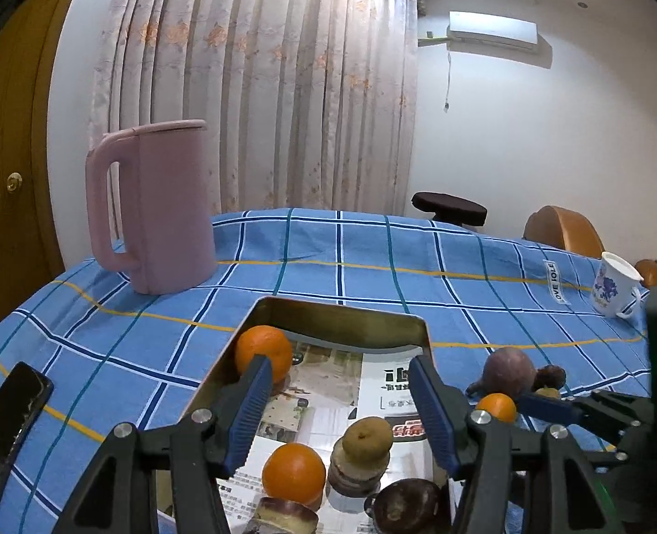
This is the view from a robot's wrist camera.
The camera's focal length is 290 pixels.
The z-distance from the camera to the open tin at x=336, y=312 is 0.244 metres.
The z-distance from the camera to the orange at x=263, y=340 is 0.199 metres.
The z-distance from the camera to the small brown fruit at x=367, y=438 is 0.120 metres.
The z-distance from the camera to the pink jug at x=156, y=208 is 0.287 metres.
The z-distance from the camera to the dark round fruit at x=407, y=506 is 0.101 metres.
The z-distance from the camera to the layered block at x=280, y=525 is 0.088 metres.
